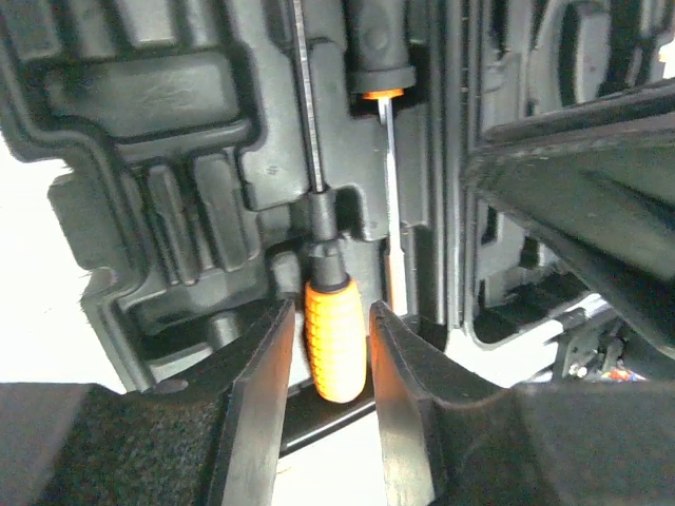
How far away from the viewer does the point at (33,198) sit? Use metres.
0.135 metres

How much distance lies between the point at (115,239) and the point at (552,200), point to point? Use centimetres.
12.7 centimetres

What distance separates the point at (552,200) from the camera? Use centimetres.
11.6 centimetres

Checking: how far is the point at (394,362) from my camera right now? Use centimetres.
9.0 centimetres

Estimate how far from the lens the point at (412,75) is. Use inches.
6.1 inches

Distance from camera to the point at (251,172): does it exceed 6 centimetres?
yes

